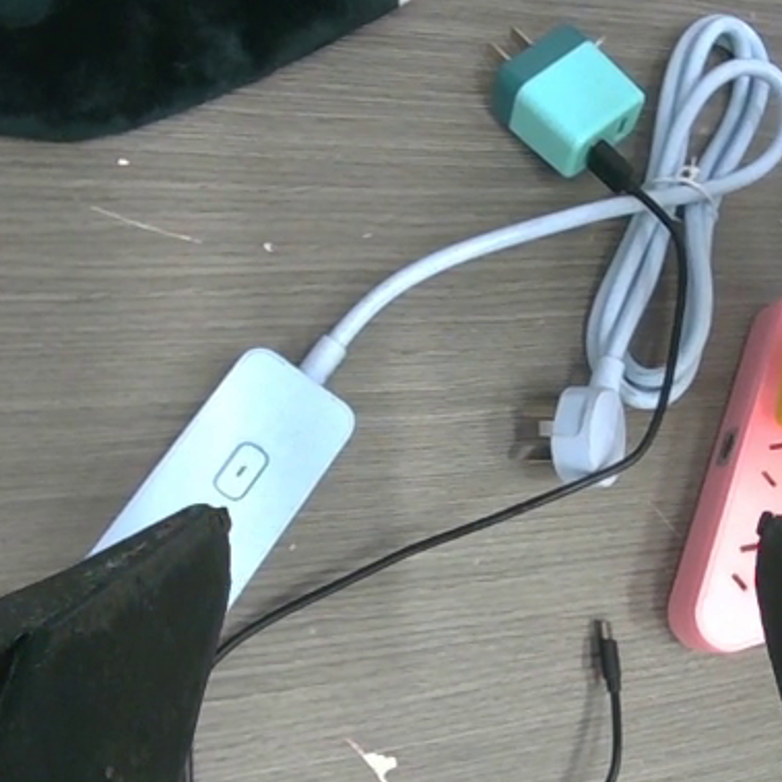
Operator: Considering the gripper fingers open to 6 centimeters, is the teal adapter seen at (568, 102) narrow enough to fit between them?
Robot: Yes.
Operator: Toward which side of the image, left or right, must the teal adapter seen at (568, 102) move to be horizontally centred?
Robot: left
